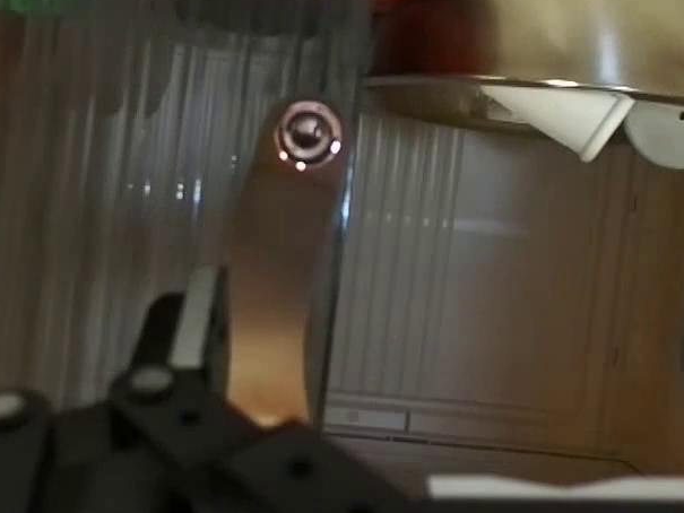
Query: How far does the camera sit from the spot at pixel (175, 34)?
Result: around 190 mm
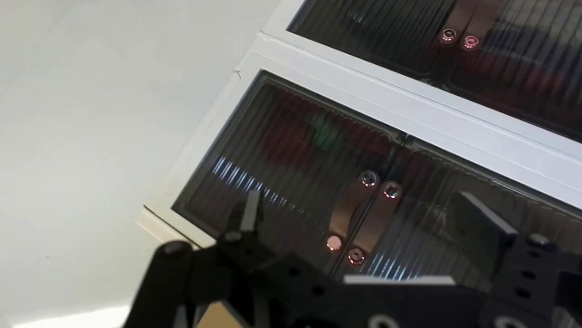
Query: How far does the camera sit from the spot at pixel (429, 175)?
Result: around 344 mm
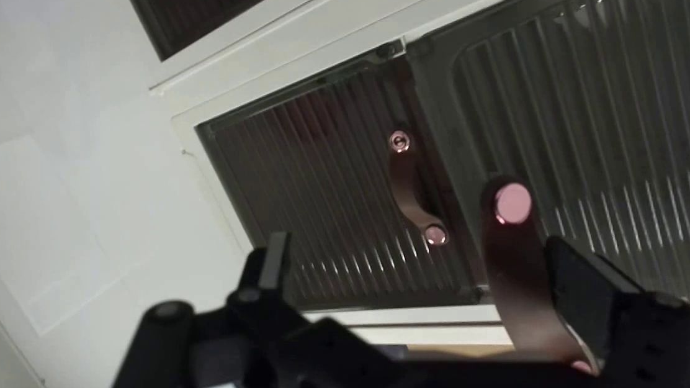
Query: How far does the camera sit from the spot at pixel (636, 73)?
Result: around 272 mm
